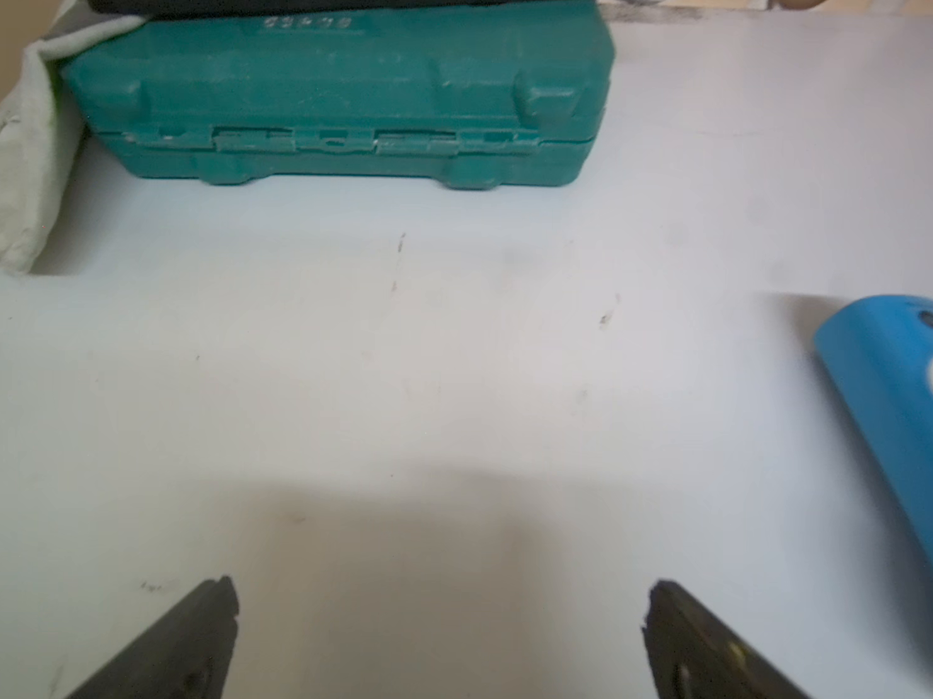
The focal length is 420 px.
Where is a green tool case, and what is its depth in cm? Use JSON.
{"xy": [460, 96], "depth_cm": 17.7}
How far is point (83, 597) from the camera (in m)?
0.130
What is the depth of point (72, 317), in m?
0.180
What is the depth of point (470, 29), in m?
0.185
